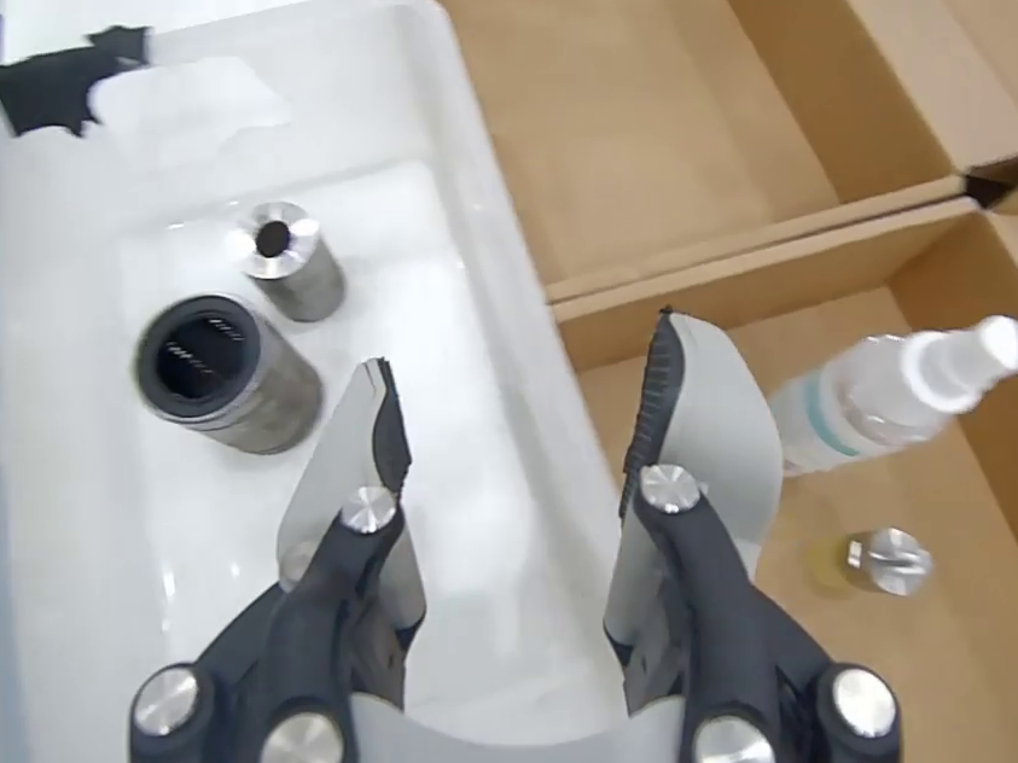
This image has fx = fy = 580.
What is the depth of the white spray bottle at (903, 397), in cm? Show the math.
Real size ≈ 3.7 cm
Opposite edges: (887, 335), (916, 443)
Apparent size = √((916 − 887)² + (443 − 335)²) = 112 px
Distance from the camera = focal length × real size ÷ apparent size = 580 × 3.7 ÷ 112 = 19.2 cm
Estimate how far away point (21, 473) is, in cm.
19.6
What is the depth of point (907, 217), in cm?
24.4
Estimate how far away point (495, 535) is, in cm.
26.3
